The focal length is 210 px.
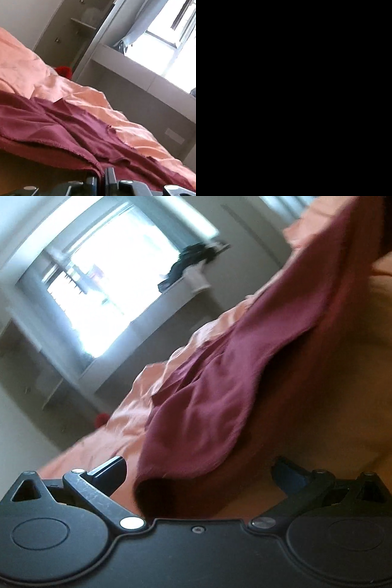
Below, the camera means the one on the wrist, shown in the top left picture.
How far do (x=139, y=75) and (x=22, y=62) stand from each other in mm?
1365

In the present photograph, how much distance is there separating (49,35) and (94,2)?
0.770m

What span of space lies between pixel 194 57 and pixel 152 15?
802mm

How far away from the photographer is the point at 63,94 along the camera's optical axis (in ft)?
2.780

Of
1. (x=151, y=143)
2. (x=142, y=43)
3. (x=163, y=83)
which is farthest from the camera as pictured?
(x=142, y=43)

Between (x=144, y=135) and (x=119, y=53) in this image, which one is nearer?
(x=144, y=135)

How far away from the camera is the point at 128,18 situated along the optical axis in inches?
93.40

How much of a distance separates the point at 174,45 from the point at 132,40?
2.022 ft

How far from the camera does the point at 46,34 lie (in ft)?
7.285

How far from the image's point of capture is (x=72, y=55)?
110.47 inches

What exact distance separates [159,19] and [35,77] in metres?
2.314

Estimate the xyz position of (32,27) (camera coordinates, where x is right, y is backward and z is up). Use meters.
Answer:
(-0.674, -2.010, 0.747)

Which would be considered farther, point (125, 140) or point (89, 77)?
point (89, 77)

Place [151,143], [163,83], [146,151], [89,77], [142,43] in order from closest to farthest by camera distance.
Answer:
[146,151]
[151,143]
[163,83]
[89,77]
[142,43]

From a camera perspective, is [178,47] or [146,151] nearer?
[146,151]

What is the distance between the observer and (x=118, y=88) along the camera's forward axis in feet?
8.410

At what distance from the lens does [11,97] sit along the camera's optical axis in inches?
12.81

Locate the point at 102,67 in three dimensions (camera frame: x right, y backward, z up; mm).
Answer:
(53, -2470, 368)

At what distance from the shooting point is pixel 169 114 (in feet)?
7.739

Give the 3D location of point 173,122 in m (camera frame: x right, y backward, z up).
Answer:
(0.889, -2.338, -0.274)

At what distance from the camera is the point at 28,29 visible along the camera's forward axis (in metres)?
1.987

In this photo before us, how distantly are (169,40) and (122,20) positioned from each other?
711mm

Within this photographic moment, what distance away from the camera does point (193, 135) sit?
81.52 inches
